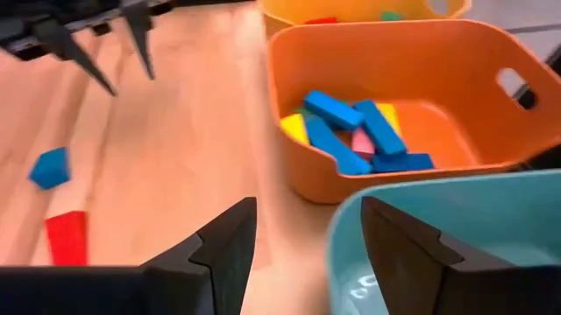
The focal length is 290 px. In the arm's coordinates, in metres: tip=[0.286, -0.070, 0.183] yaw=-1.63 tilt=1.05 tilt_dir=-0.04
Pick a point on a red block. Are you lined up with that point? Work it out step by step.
Red block: at (67, 226)
Going straight down, the gripper lands at: (299, 311)
Gap right in the image: about -0.231 m
Gap up in the image: about 0.070 m
Image right, in the arm's axes = (cos(yaw), sin(yaw)) = (cos(-1.63), sin(-1.63)) = (-0.059, -0.998)
Image up, in the arm's axes = (-sin(yaw), cos(yaw)) = (0.998, -0.059)
Move = gap right * image right + gap up * image up = -0.231 * (-0.059, -0.998) + 0.070 * (0.998, -0.059) = (0.083, 0.226) m
Goal = tip + move = (0.286, -0.070) + (0.083, 0.226) = (0.369, 0.156) m
Length of the move = sqrt(0.083^2 + 0.226^2) = 0.241 m
Lined up (within 0.02 m)? 0.241 >= 0.02, so no
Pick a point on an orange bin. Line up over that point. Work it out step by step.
Orange bin: at (423, 66)
Going straight down, the gripper lands at: (299, 311)
Gap right in the image: about 0.167 m
Gap up in the image: about 0.272 m
Image right, in the arm's axes = (cos(yaw), sin(yaw)) = (cos(-1.63), sin(-1.63)) = (-0.059, -0.998)
Image up, in the arm's axes = (-sin(yaw), cos(yaw)) = (0.998, -0.059)
Move = gap right * image right + gap up * image up = 0.167 * (-0.059, -0.998) + 0.272 * (0.998, -0.059) = (0.262, -0.183) m
Goal = tip + move = (0.286, -0.070) + (0.262, -0.183) = (0.548, -0.253) m
Length of the move = sqrt(0.262^2 + (-0.183)^2) = 0.320 m
Already lined up (within 0.02 m)? 0.320 >= 0.02, so no
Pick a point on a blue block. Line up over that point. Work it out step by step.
Blue block: at (328, 108)
Going straight down, the gripper lands at: (299, 311)
Gap right in the image: about 0.041 m
Gap up in the image: about 0.218 m
Image right, in the arm's axes = (cos(yaw), sin(yaw)) = (cos(-1.63), sin(-1.63)) = (-0.059, -0.998)
Image up, in the arm's axes = (-sin(yaw), cos(yaw)) = (0.998, -0.059)
Move = gap right * image right + gap up * image up = 0.041 * (-0.059, -0.998) + 0.218 * (0.998, -0.059) = (0.215, -0.054) m
Goal = tip + move = (0.286, -0.070) + (0.215, -0.054) = (0.501, -0.124) m
Length of the move = sqrt(0.215^2 + (-0.054)^2) = 0.222 m
Already lined up (within 0.02 m)? 0.222 >= 0.02, so no
